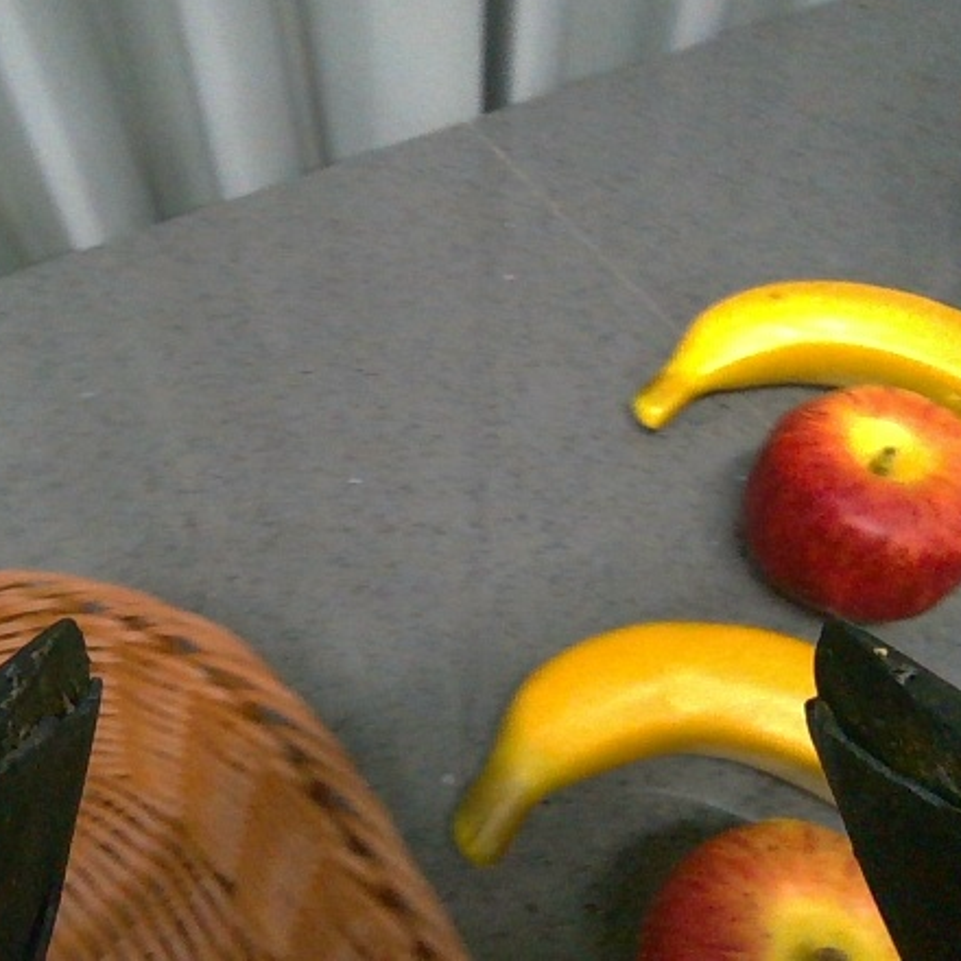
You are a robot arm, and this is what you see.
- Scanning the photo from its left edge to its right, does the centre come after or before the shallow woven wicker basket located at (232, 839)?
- after
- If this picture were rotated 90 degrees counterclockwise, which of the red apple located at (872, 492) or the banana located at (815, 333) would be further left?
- the banana
